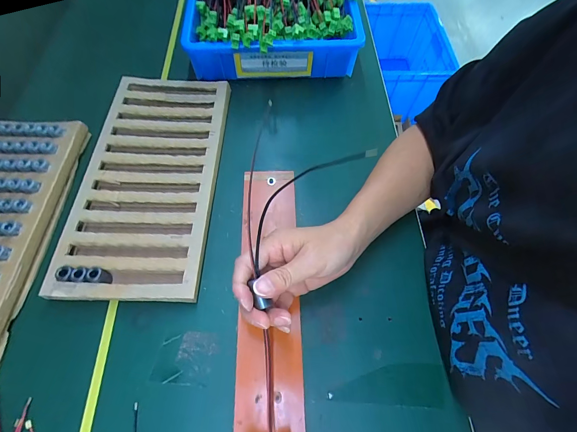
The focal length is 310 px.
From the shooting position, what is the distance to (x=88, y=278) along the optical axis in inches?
14.12

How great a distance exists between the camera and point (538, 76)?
25.0cm

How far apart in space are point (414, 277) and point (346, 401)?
0.168 meters

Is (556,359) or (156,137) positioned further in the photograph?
(156,137)

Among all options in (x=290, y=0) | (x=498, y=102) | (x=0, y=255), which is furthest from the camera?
(x=290, y=0)

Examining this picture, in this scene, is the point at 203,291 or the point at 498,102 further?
the point at 203,291

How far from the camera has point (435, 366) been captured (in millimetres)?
345

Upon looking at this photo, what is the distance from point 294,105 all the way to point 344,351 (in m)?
0.407

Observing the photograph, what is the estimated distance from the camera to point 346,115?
1.951 ft

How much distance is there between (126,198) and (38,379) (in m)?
0.225

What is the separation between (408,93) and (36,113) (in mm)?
1066

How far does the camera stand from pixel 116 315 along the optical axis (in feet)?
1.198

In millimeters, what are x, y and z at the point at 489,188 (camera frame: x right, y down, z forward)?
(180, -25, 278)

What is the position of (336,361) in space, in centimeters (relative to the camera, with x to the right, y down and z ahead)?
(5.4, 16.4, 34.9)

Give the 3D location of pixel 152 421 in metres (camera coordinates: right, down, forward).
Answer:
(-0.141, 0.213, 0.319)

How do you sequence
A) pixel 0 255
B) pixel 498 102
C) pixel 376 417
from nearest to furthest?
pixel 498 102 < pixel 376 417 < pixel 0 255

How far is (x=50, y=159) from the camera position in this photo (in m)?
0.434

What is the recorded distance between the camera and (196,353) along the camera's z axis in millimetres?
350

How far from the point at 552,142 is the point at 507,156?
0.136ft

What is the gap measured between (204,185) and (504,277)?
0.355 meters

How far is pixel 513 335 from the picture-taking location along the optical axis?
0.762ft

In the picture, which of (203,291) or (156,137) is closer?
(203,291)

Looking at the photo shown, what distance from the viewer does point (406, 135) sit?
0.422 metres
